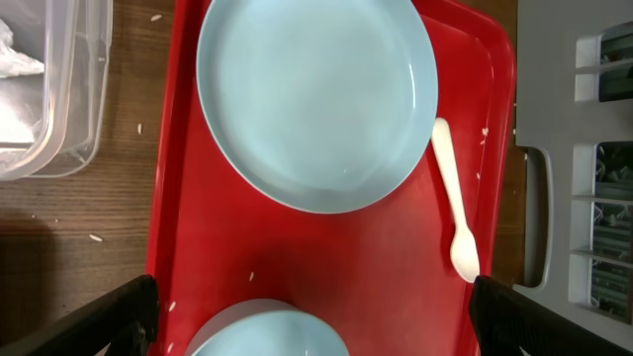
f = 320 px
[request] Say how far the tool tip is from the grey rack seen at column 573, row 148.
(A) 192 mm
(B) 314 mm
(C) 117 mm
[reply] B
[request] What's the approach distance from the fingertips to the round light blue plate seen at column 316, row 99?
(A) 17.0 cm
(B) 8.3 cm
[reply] A
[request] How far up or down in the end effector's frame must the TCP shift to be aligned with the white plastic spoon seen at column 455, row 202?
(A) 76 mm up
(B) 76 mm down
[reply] B
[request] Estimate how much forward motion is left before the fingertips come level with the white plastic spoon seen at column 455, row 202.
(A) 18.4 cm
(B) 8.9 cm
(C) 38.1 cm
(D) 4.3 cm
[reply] A
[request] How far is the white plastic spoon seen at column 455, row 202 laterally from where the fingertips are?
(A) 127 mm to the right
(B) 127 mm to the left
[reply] A
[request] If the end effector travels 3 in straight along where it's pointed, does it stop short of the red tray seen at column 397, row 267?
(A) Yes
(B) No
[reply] A
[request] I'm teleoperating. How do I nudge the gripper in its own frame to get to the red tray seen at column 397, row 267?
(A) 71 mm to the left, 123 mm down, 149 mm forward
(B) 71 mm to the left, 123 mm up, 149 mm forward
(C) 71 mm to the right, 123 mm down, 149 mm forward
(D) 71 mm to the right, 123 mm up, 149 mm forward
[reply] C
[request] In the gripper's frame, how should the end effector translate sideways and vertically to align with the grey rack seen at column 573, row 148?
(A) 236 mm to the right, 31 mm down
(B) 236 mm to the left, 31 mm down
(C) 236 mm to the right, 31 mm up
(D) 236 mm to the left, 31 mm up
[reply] A
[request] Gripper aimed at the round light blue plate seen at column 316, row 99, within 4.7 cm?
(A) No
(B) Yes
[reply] B
